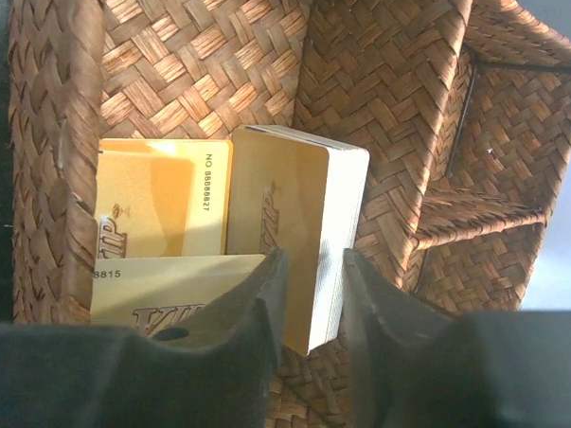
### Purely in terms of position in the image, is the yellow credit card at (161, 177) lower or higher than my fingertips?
higher

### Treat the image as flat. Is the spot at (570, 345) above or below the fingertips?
below

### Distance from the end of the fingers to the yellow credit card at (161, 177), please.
~57 mm

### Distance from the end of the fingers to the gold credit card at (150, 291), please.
~53 mm

